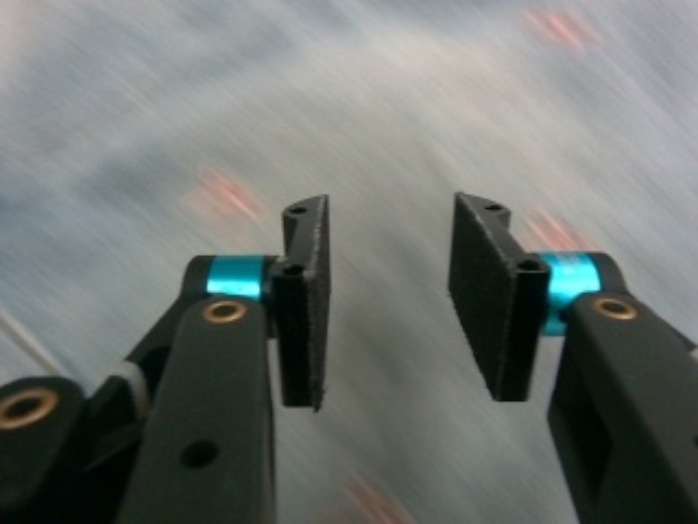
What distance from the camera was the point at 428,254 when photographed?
0.468 ft

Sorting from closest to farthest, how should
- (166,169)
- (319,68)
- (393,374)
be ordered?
(393,374)
(166,169)
(319,68)

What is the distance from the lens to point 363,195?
0.502 feet

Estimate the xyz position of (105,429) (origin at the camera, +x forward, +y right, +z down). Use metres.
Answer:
(0.064, -0.033, 0.023)

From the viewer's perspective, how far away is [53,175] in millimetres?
159

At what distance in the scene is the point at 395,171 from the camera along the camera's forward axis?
6.23 inches

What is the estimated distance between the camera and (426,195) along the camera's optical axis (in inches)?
6.03

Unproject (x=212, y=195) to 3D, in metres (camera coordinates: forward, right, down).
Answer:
(0.154, -0.044, -0.022)

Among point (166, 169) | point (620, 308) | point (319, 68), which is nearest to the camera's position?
point (620, 308)

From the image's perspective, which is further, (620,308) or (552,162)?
(552,162)

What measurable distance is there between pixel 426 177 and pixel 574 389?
0.095 meters

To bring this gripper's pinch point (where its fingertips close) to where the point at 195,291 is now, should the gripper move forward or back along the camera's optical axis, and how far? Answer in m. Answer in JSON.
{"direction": "back", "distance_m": 0.027}

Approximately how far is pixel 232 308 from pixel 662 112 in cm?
17.9

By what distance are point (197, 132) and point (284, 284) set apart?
10.9cm

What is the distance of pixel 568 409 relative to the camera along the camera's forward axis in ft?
0.257

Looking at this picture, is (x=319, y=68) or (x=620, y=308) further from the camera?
(x=319, y=68)

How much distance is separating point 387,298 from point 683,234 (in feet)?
0.318

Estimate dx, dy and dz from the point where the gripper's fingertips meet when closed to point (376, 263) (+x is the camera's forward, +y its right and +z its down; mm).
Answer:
(29, -2, -6)

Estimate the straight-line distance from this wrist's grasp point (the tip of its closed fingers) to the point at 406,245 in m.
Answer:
0.034

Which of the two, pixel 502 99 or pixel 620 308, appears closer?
pixel 620 308

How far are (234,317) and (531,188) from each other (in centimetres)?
11.7

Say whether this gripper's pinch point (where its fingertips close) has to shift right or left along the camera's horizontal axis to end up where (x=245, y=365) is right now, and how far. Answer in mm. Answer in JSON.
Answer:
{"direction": "left", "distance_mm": 24}

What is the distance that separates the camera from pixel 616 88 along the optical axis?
0.180 meters

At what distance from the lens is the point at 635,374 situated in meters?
0.060

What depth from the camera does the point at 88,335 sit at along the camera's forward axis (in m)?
0.137

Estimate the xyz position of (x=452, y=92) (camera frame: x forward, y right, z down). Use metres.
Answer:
(0.178, 0.039, -0.064)

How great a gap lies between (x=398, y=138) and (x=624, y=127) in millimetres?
83
